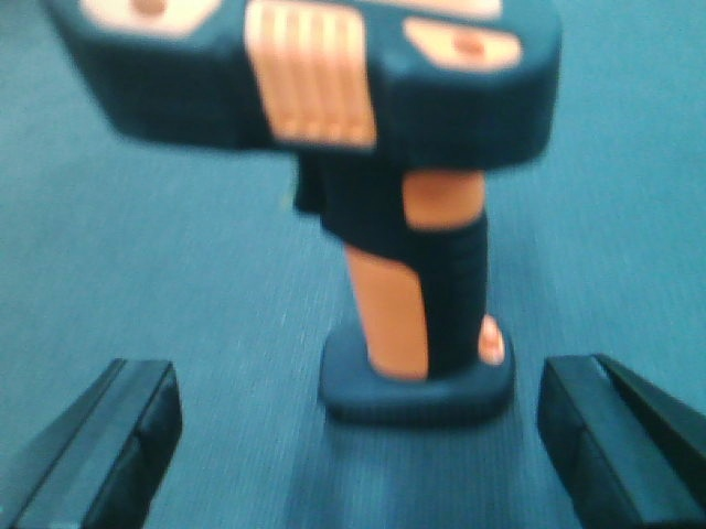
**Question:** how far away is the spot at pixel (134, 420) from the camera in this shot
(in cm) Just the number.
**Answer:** 9.0

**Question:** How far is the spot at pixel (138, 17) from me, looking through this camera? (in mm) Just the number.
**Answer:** 94

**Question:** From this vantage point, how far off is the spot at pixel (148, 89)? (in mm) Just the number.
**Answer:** 98

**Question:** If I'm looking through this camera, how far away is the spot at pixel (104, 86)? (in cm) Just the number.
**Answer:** 10.0

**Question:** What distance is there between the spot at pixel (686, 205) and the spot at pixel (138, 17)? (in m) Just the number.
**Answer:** 0.287

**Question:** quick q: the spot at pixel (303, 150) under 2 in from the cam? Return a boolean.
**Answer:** False

